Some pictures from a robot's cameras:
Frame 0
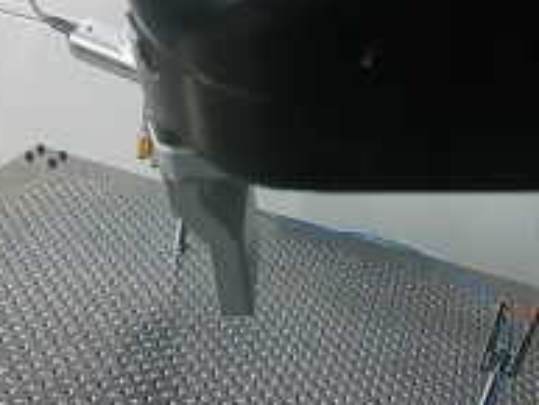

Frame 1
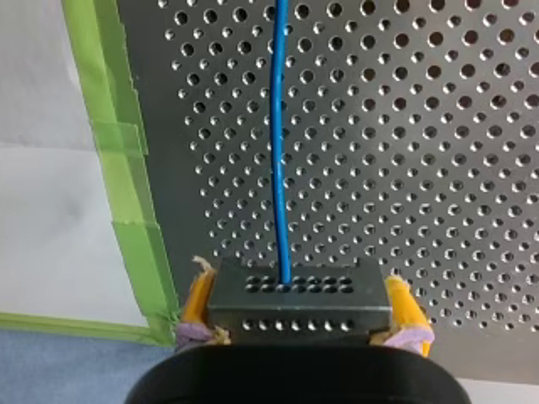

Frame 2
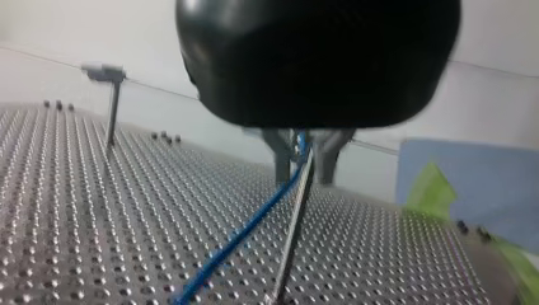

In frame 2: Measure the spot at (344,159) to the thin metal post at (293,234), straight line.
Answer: approximately 858 mm
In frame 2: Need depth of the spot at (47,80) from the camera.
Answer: approximately 1339 mm
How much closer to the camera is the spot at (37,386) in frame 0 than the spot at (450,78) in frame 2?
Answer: 437 mm
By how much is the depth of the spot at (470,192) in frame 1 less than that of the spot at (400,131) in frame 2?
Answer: 867 mm
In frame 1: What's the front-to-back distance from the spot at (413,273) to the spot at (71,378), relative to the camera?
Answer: approximately 212 mm
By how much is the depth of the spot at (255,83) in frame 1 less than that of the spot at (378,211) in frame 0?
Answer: 1213 mm
